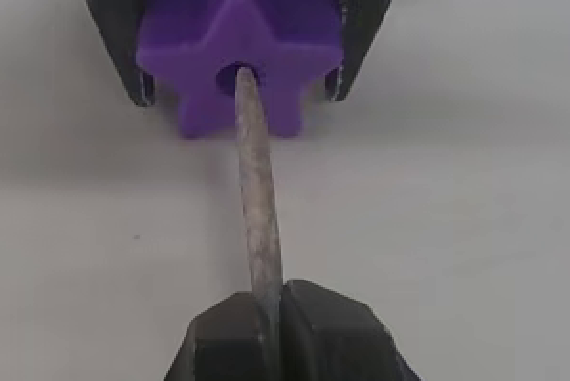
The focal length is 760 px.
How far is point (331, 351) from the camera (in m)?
0.075
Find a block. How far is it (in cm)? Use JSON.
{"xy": [240, 14], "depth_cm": 10.6}
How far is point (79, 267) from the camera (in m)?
0.114
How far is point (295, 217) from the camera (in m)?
0.120
